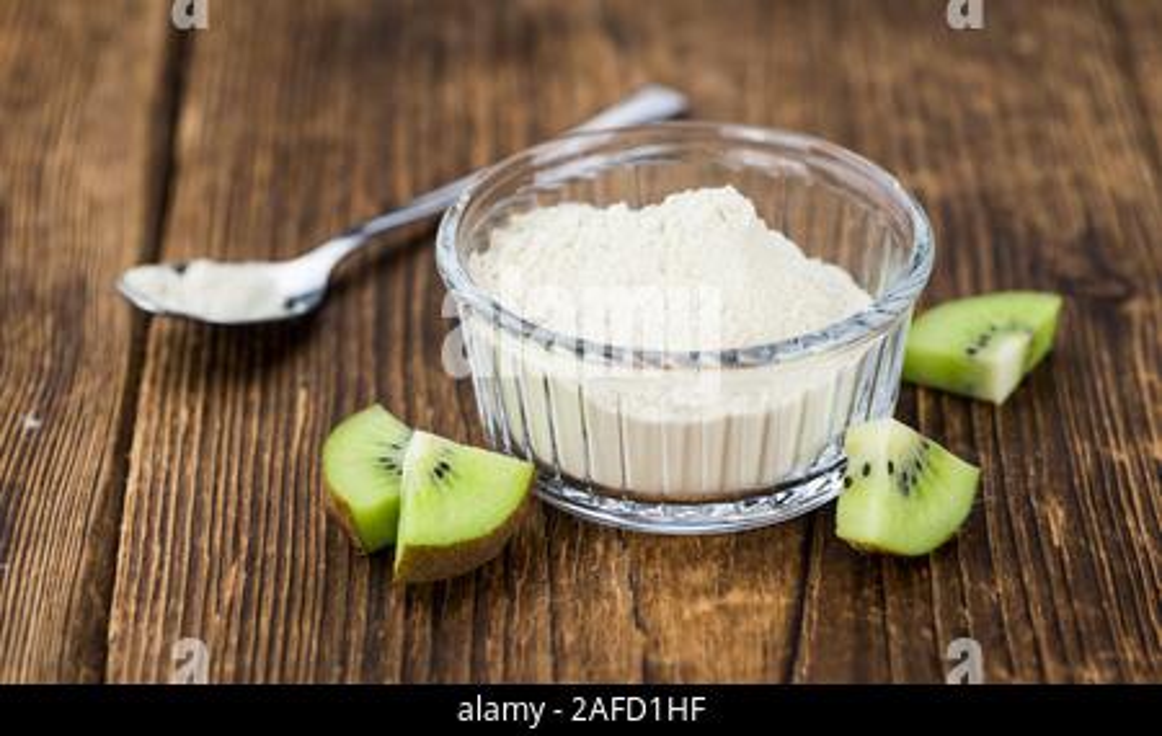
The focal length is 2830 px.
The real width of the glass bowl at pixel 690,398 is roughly 8 cm.
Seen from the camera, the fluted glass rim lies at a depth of 48 cm.
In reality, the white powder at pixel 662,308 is 7 cm wide.
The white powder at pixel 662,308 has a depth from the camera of 49 cm.
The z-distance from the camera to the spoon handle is 60 cm.
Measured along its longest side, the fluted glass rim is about 9 cm.
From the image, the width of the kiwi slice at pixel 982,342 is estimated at 2 cm.
